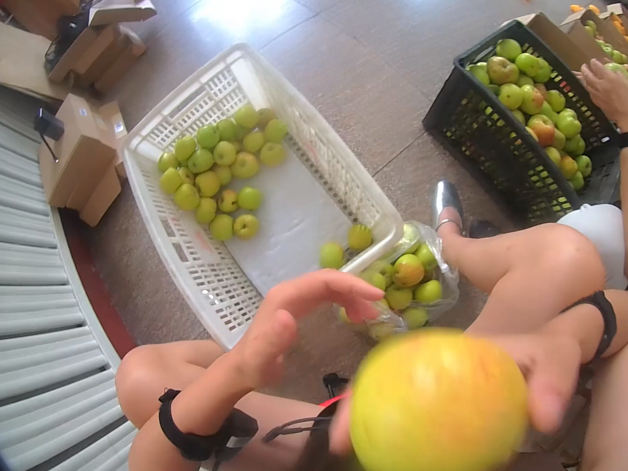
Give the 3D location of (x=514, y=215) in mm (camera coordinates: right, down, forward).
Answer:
(552, -52, 624)

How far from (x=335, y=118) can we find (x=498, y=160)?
17.92 inches

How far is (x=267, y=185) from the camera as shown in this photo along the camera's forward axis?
2.320 feet

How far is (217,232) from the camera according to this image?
691 mm

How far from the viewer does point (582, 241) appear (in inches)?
6.98

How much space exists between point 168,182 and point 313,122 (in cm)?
36.4

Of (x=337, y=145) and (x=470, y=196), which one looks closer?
(x=337, y=145)

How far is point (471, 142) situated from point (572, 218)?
0.364 m

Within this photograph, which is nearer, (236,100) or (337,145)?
(337,145)

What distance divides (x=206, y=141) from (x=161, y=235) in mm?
273

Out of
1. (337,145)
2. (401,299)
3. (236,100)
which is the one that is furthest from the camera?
(236,100)

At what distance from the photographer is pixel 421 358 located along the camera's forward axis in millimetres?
73

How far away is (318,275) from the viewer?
0.604 ft

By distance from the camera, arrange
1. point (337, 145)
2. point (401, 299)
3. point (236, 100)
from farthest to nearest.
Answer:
point (236, 100)
point (401, 299)
point (337, 145)

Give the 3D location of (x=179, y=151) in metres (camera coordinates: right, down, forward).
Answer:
(-0.334, -0.195, 0.602)

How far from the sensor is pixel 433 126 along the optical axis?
26.16 inches

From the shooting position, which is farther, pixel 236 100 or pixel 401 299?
pixel 236 100

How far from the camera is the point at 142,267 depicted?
76.5cm

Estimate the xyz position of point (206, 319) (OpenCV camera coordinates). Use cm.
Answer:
(-18.7, 14.3, 43.7)

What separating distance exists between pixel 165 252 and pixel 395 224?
0.403m

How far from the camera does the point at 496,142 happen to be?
0.507 metres

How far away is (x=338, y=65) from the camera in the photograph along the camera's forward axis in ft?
2.444

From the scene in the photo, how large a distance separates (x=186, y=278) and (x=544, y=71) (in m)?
0.922
